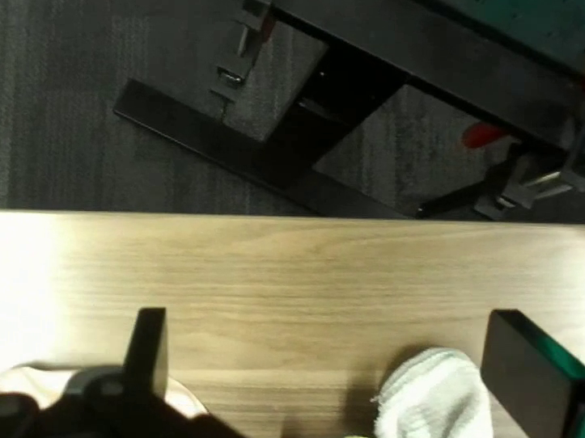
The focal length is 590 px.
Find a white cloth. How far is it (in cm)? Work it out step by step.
Location: (434, 398)
Opposite edges: (378, 401), (489, 408)
Apparent size = sqrt((489 - 378)^2 + (408 - 401)^2) = 111 px
Actual size: about 7.1 cm
Distance = focal length * actual size / apparent size = 590 * 7.1 / 111 = 37.7 cm
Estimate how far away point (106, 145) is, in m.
1.123
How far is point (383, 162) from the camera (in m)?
1.164
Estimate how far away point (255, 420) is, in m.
0.402
